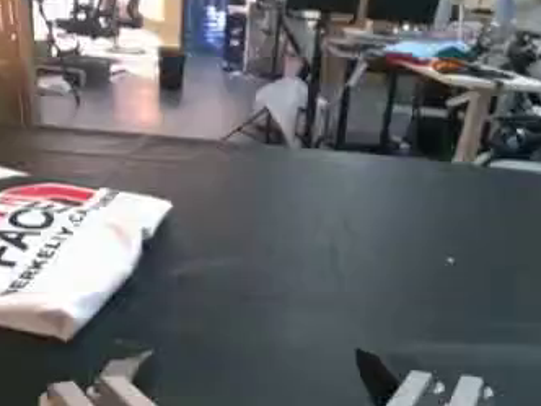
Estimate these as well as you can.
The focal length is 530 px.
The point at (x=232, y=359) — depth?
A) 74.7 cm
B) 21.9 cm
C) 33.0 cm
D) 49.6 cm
C)
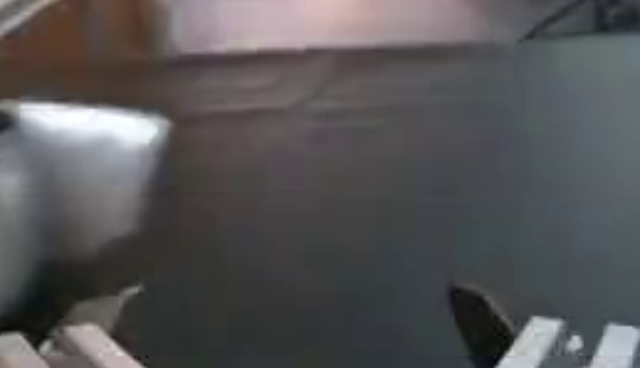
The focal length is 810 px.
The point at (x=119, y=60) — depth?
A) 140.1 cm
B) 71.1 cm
B)
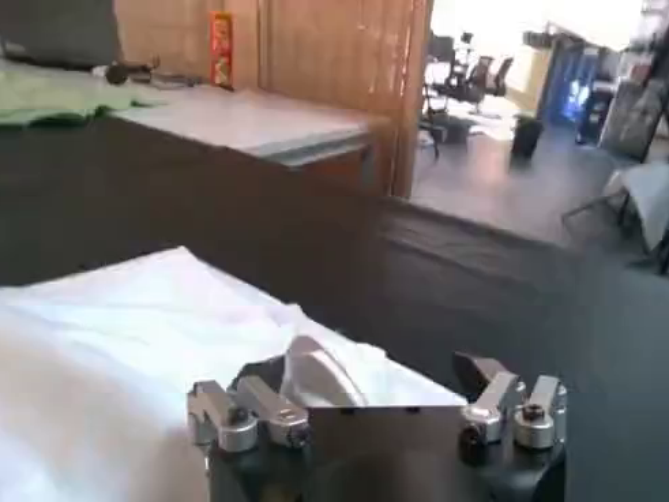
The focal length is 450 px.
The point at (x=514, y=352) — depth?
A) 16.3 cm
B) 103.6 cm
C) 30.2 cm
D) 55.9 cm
C)
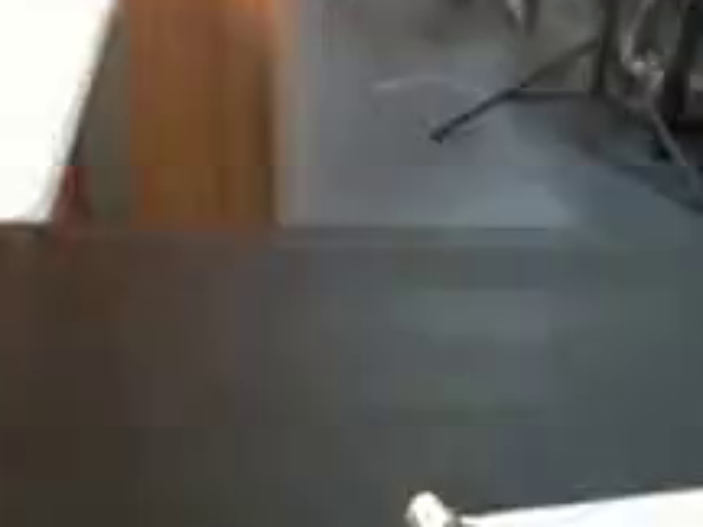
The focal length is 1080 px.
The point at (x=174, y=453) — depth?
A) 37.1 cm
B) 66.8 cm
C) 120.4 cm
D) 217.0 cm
A)
